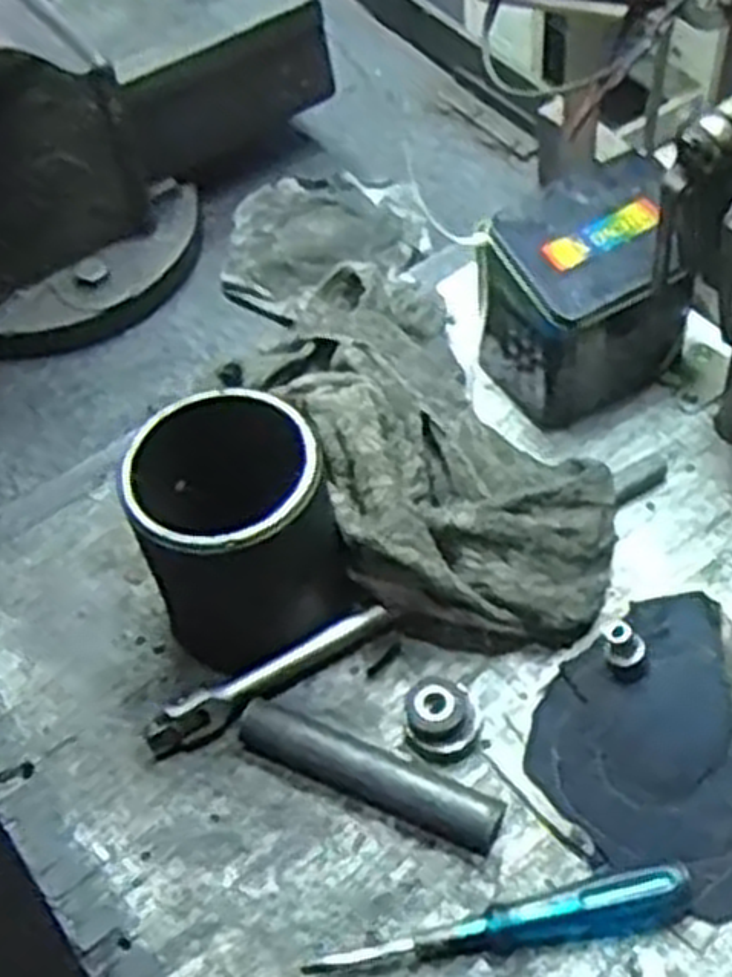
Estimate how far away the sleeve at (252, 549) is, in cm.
69.5
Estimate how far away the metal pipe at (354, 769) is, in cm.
65.7
